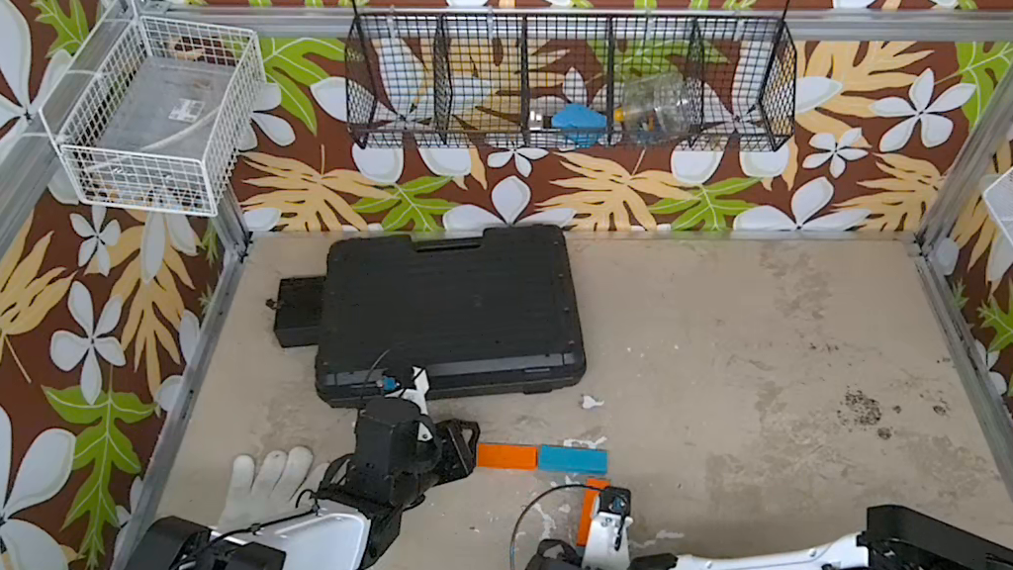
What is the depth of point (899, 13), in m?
0.96
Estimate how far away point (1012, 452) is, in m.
1.03
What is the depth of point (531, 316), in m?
1.03
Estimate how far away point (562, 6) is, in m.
0.95
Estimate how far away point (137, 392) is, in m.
0.98
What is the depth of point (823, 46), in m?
1.00
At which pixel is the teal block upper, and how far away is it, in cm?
(555, 457), 97.9 cm
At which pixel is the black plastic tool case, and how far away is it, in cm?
(499, 314), 102.9 cm
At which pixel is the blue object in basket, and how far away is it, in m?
(583, 123), 0.971 m
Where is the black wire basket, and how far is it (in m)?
(484, 65), 0.982 m
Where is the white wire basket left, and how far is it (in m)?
(150, 113), 0.863 m
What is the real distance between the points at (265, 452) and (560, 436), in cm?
39.7
